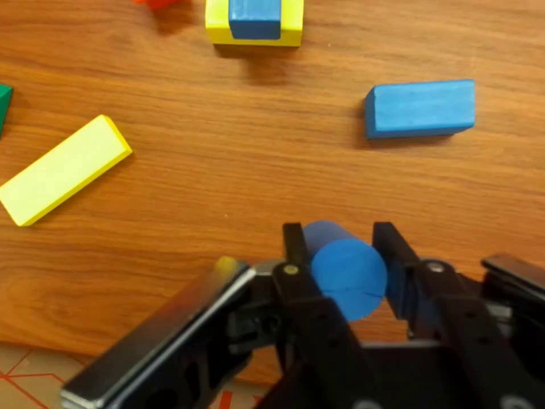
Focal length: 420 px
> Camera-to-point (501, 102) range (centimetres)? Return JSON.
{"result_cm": 28.7}
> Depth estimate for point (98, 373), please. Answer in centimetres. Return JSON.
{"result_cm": 8.5}
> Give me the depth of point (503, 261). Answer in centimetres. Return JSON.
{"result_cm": 12.6}
